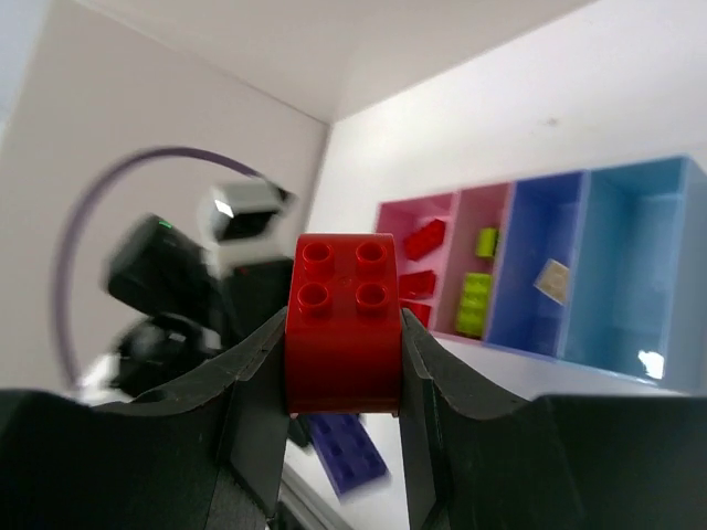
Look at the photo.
Question: hey which is further back, the spot at (122, 398) or the spot at (306, 105)
Answer: spot at (306, 105)

Question: distance from the spot at (309, 140) to the spot at (122, 398) in inches? Digits only.
Answer: 29.3

Question: depth of the spot at (352, 155)
In inches, please. Digits only.
Answer: 34.2

